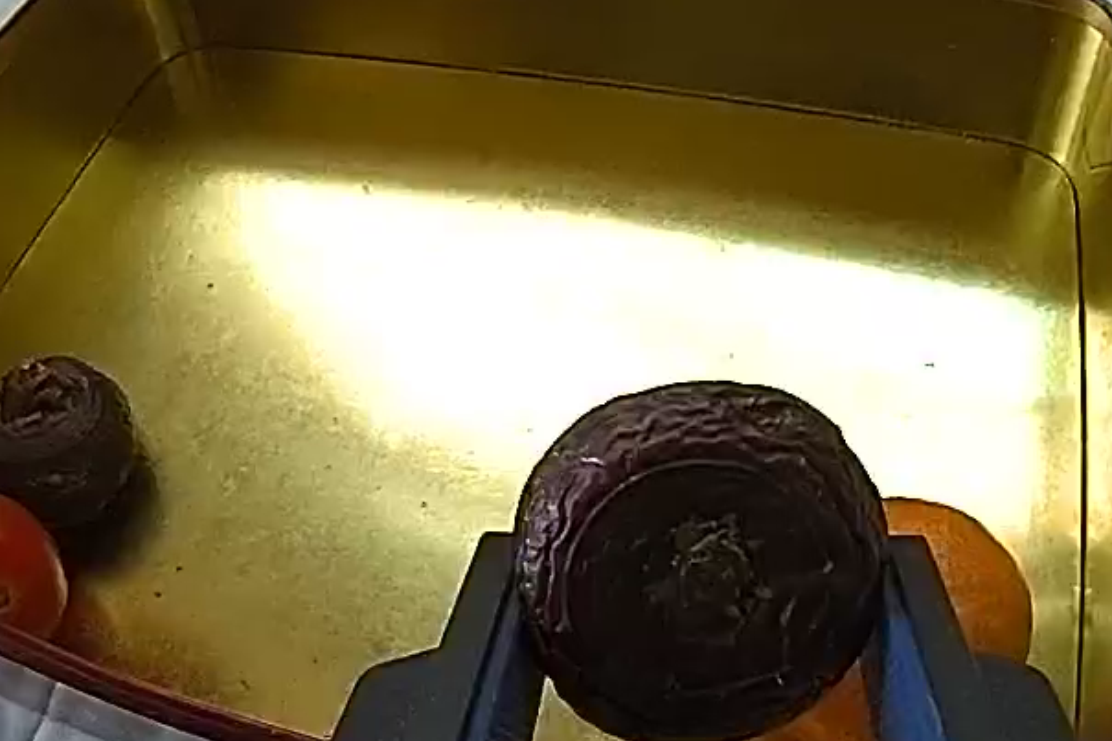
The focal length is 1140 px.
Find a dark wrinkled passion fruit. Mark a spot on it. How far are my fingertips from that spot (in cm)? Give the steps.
Where the fingertips would meet: at (710, 592), depth ≈ 12.9 cm
Dark wrinkled passion fruit: at (701, 528), depth ≈ 10.4 cm
Forward = object depth - fingertip depth = 10.4 - 12.9 = -2.5 cm
Right of the fingertips ≈ -0.1 cm
Down from the fingertips ≈ -1.3 cm
Straight-line distance = sqrt(forward^2 + right^2 + down^2) = sqrt((-2.5)^2 + (-0.1)^2 + (-1.3)^2) = 2.8 cm
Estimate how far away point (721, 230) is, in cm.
24.1
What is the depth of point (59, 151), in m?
0.241
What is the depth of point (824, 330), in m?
0.223
